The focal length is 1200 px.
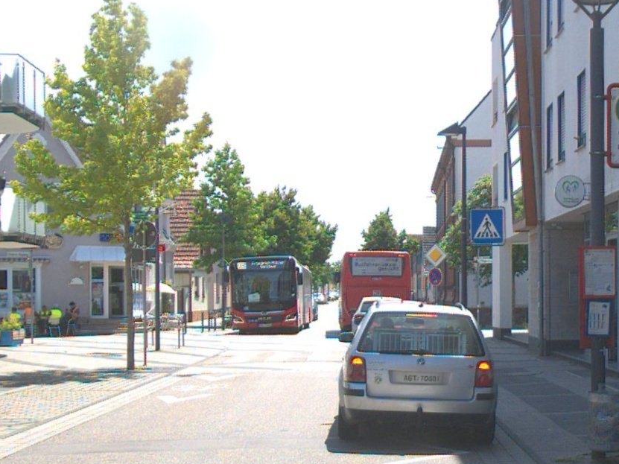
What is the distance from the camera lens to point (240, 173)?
65.4 meters

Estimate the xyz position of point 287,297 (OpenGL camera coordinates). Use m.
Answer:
(-0.82, -2.42, -46.74)

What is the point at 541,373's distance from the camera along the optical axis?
910 inches

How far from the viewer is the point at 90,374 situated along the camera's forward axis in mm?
25031

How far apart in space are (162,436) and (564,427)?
187 inches

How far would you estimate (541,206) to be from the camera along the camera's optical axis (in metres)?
29.7

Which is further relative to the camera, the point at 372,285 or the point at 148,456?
the point at 372,285

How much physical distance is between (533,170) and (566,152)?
357cm

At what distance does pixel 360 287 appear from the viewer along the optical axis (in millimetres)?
42876

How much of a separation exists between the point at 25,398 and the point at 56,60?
9155 millimetres

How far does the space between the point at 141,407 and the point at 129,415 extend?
128 centimetres

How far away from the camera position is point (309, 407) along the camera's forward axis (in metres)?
16.8

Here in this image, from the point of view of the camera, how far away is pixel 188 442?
1297 cm

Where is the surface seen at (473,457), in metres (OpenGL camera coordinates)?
(1.59, -2.08, -11.48)

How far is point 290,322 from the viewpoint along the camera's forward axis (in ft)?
153

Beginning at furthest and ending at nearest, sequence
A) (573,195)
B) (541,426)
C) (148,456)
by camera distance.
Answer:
(573,195)
(541,426)
(148,456)

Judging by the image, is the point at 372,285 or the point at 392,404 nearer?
the point at 392,404

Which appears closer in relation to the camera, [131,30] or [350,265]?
[131,30]

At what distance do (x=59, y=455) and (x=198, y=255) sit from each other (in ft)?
195

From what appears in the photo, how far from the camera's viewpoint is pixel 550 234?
96.8ft

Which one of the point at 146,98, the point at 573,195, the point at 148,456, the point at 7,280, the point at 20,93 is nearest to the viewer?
the point at 148,456

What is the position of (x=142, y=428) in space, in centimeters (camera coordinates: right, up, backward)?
(-199, -225, -1451)

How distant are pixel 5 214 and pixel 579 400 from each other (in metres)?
16.9
